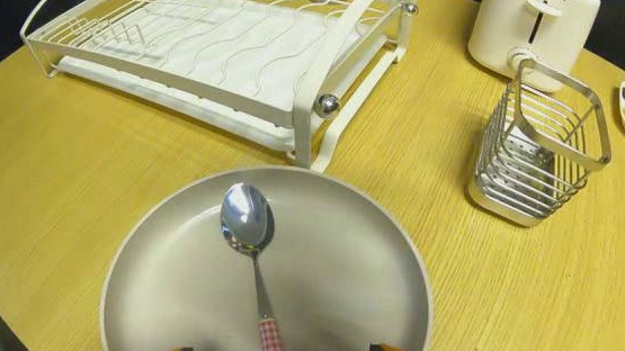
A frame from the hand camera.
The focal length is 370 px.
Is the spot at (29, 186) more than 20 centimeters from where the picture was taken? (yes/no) yes
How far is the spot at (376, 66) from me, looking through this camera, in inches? 13.7 inches.
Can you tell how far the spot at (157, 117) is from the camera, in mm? Roughly 325 millimeters.
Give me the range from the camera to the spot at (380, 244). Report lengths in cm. Its depth is about 21.4 centimeters.
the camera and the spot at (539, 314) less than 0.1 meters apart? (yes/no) no
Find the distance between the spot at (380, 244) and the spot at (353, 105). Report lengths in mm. It comes to 146 millimeters.
